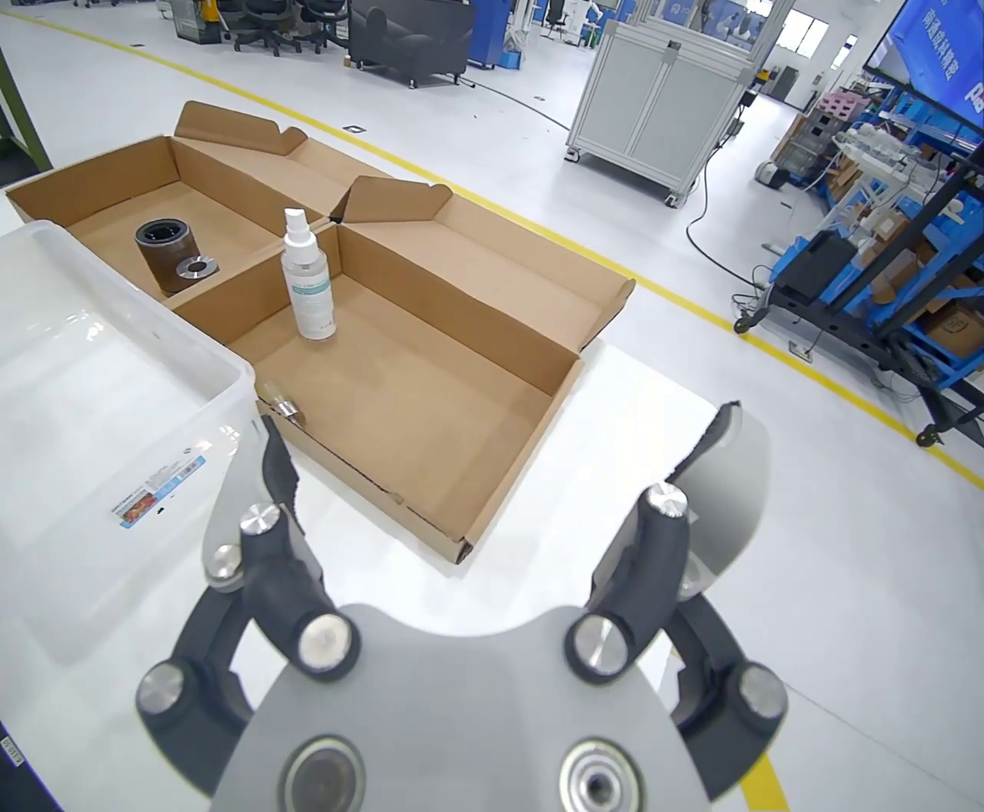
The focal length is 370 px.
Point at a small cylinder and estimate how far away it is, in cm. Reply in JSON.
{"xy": [165, 241], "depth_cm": 34.5}
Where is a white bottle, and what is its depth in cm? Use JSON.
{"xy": [305, 263], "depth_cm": 32.8}
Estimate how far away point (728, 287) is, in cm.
182.2
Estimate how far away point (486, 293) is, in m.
0.408
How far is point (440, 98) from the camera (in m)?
2.820
